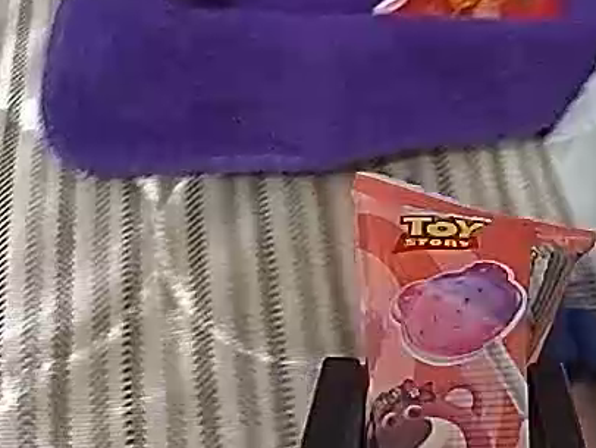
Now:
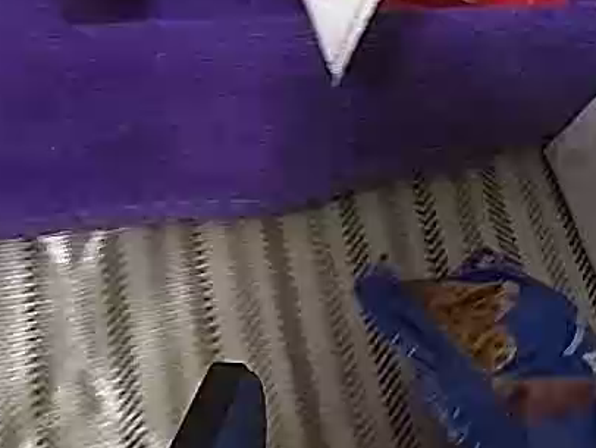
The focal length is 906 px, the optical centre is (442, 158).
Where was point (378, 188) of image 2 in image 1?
[405, 157]
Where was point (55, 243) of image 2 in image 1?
[148, 183]
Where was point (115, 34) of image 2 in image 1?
[214, 18]
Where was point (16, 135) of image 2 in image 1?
[131, 91]
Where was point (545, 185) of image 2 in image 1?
[542, 171]
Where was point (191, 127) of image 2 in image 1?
[266, 93]
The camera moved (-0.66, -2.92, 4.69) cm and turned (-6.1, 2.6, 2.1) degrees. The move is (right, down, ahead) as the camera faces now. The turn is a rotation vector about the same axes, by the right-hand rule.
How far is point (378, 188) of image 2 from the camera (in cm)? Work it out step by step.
Same point in image 1: (405, 157)
Lens distortion: small
Corrected for the turn = (405, 157) rotated by (6.1, -2.6, -2.1) degrees = (362, 62)
Parallax in y = 62 - 188 = -126 px
Pixels from centre = 62 - 158 = -96 px
Depth = (focal length · move down - pixels from centre · move ahead) / parallax = (906 · (-2.92) - (-96) · 4.69) / (-126) = (-2645.52 - (-450.24)) / (-126) = -2195.28 / (-126) = 17.4 cm
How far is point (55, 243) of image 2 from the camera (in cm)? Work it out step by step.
Same point in image 1: (148, 183)
Lens distortion: too large to triangulate
Estimated depth ≈ 16.0 cm
